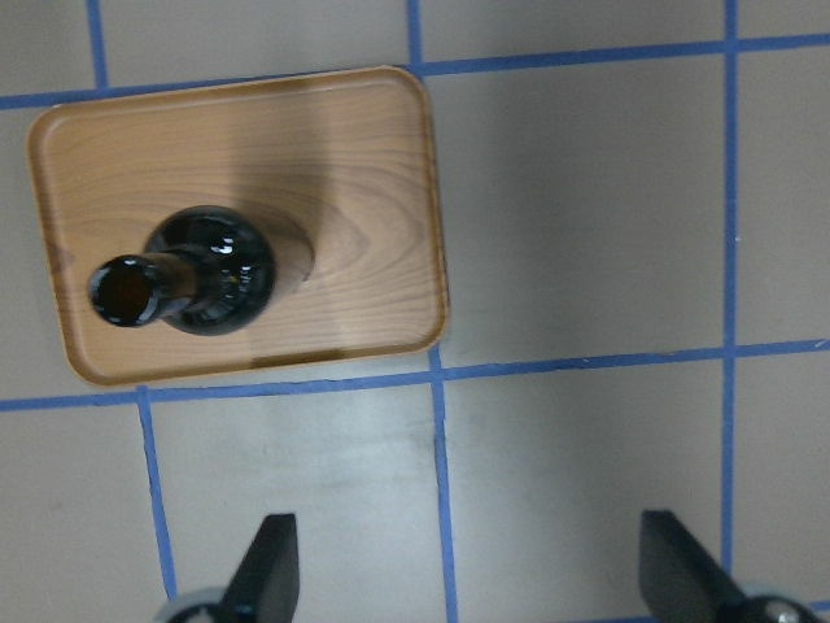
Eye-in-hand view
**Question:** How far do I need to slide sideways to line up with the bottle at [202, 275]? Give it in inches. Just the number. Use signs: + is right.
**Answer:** -4.4

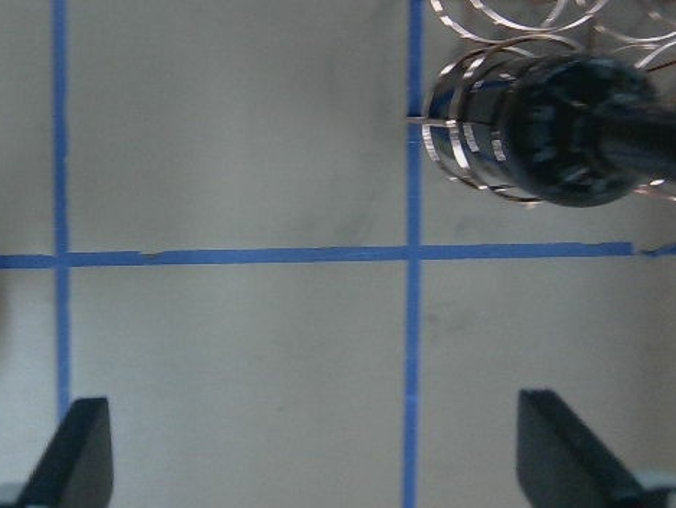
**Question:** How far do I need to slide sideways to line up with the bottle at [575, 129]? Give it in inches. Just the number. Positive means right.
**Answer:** 4.7

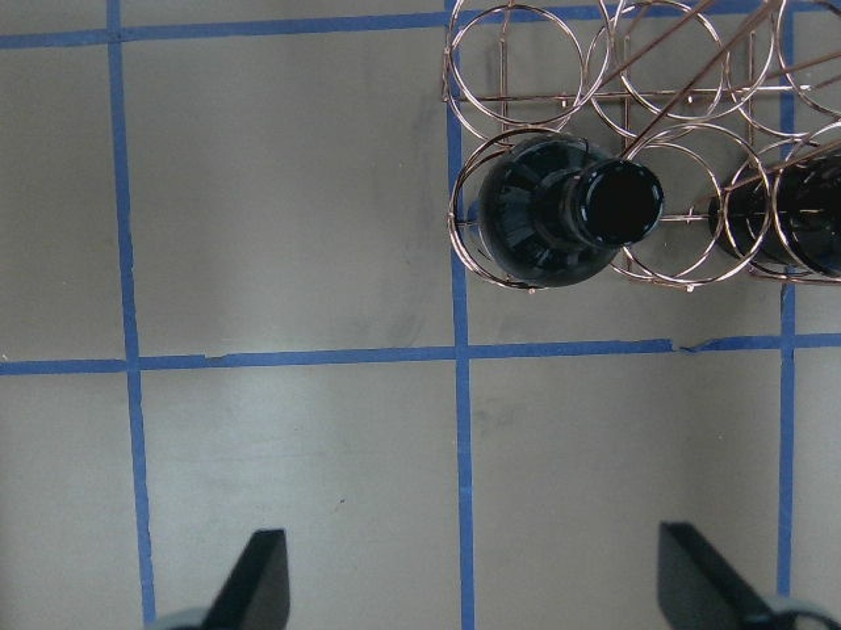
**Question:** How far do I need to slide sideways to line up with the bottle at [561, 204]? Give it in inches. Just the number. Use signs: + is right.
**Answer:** 1.3

